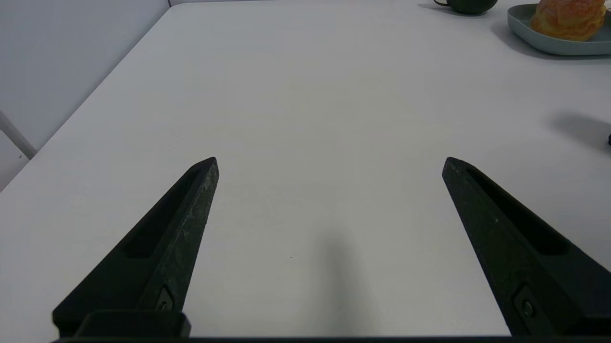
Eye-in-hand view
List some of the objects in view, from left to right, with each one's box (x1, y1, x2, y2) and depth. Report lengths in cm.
black object: [53, 158, 611, 343]; 6.9 cm
gray plate: [507, 4, 611, 56]; 42.1 cm

